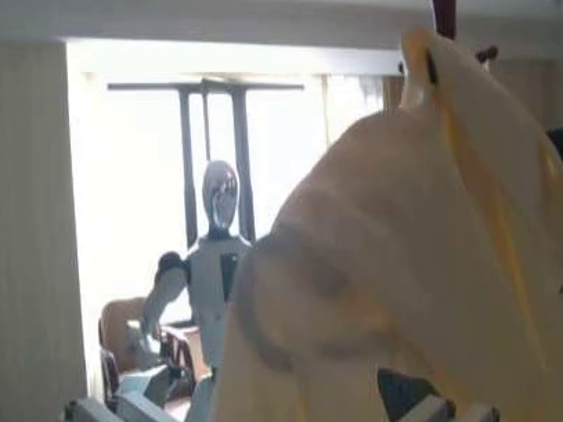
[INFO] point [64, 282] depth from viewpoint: 3.01 m
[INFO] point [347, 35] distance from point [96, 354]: 2.80 m
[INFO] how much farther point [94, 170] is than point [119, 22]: 0.97 m
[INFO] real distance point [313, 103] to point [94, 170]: 2.37 m
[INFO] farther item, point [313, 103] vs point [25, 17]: point [313, 103]
